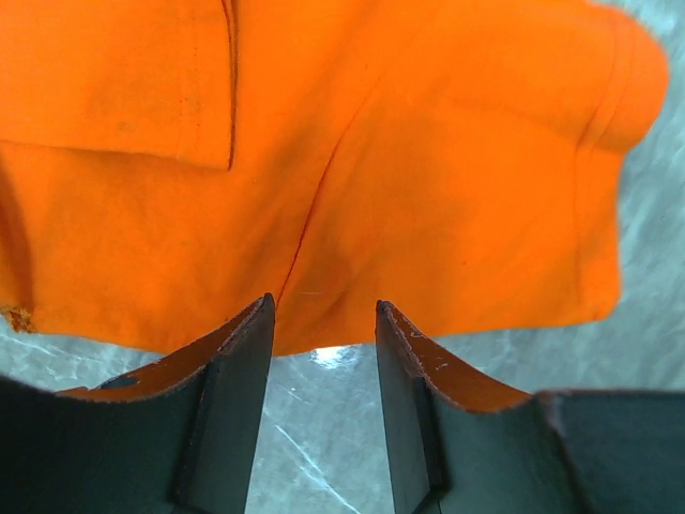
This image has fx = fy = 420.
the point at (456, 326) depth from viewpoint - 199 mm.
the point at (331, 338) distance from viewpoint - 193 mm.
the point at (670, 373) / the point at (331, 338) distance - 187 mm.
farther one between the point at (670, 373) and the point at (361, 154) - The point at (670, 373).
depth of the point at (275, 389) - 196 mm.
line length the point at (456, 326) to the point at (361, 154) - 91 mm.
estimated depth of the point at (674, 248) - 210 mm.
